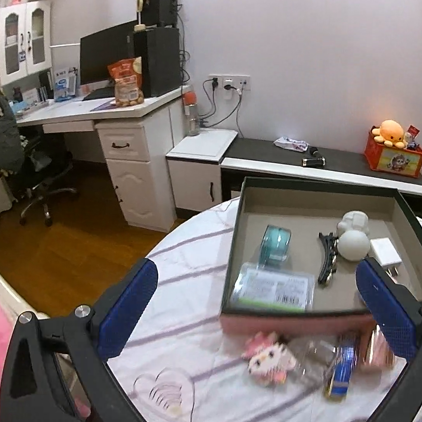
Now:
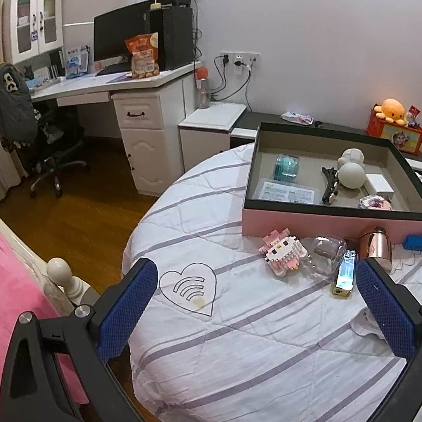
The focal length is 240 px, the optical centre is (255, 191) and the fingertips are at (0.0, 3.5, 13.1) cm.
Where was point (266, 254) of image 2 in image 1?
[249, 362]
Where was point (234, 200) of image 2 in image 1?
[214, 285]
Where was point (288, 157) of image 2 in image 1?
[277, 231]
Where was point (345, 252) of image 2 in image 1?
[341, 353]
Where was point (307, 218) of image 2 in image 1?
[297, 323]
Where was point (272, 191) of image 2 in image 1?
[256, 282]
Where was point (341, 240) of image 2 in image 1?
[337, 340]
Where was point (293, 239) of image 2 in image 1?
[281, 349]
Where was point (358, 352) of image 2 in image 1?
out of view
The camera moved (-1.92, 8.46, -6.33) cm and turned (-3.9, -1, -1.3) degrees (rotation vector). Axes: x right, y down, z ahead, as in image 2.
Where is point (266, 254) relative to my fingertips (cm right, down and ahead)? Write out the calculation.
Same point in image 1: (249, 362)
Lens distortion: too large to triangulate
Depth ~ 26.7 cm
Right of the camera ~ 1.3 cm
Down from the camera ~ 7.2 cm
From the fingertips = (right, down, depth) - fingertips = (1.3, 7.2, 26.7) - (0.0, 3.5, 13.1) = (1.3, 3.7, 13.6) cm
Would closing now pinch that exact spot? no
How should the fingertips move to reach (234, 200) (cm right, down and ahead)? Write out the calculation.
Same point in image 1: (214, 285)
Lens distortion: too large to triangulate
Depth ~ 35.5 cm
Right of the camera = (x - centre x) * depth / focal length = (234 - 255) * 35.5 / 240 = -3.1 cm
Down from the camera = (y - centre y) * depth / focal length = (200 - 191) * 35.5 / 240 = 1.3 cm
From the fingertips = (right, down, depth) - fingertips = (-3.1, 1.3, 35.5) - (0.0, 3.5, 13.1) = (-3.1, -2.2, 22.4) cm
Would closing now pinch that exact spot? no
